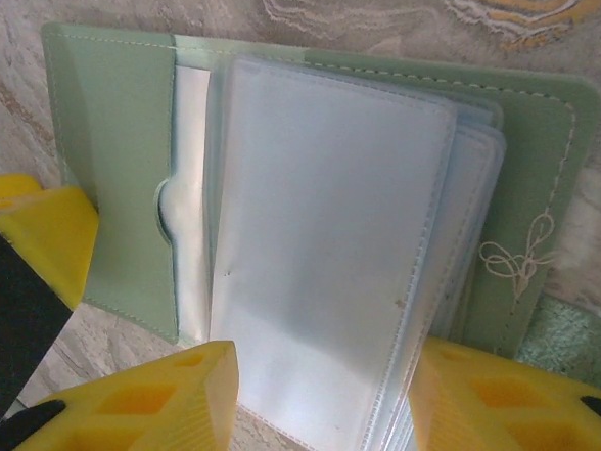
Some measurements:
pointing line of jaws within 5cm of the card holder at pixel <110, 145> No.
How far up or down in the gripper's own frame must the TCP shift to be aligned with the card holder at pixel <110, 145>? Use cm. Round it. up by 3
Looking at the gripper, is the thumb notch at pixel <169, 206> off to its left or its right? left
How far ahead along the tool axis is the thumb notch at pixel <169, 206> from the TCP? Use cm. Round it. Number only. 5
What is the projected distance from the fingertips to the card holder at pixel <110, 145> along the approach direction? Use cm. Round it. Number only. 6
